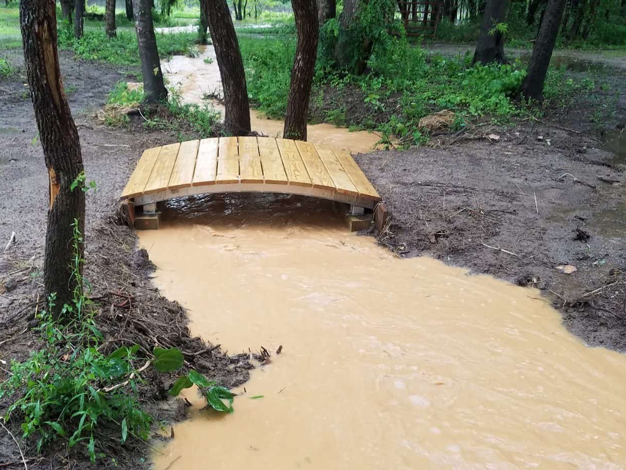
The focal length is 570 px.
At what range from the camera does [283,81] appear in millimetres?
11400

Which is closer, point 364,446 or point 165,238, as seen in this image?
point 364,446

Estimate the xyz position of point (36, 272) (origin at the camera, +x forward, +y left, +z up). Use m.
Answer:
(3.72, 1.83, -0.25)

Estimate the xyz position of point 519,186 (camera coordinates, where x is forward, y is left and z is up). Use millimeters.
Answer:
(6592, -2350, 553)

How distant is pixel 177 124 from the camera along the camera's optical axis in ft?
28.8

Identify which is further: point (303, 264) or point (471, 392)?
point (303, 264)

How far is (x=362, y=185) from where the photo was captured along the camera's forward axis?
586 centimetres

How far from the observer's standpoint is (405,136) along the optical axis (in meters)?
9.01

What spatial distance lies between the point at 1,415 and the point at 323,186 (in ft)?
11.6

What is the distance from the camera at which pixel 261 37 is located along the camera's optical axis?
2269 centimetres

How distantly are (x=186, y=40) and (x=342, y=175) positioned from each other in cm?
1704

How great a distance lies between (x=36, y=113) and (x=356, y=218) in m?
3.57

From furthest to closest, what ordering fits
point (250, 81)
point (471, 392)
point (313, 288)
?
point (250, 81)
point (313, 288)
point (471, 392)

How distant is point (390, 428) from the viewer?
314 centimetres

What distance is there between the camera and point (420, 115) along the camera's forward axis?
31.2ft

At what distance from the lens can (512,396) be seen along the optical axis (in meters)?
3.45

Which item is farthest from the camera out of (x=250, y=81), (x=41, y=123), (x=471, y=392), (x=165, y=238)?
(x=250, y=81)

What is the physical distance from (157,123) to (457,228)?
5.16 metres

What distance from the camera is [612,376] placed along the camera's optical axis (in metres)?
3.69

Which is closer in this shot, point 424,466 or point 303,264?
point 424,466

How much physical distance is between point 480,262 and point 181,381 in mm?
3026

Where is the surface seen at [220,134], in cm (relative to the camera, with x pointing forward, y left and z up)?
(835, 136, 148)

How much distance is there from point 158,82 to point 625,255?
7.28m
